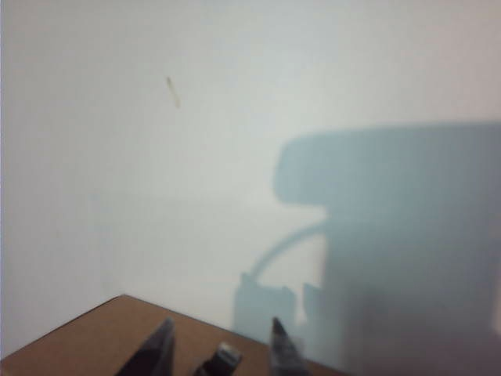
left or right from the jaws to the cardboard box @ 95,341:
left
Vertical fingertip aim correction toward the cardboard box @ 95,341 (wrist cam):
down
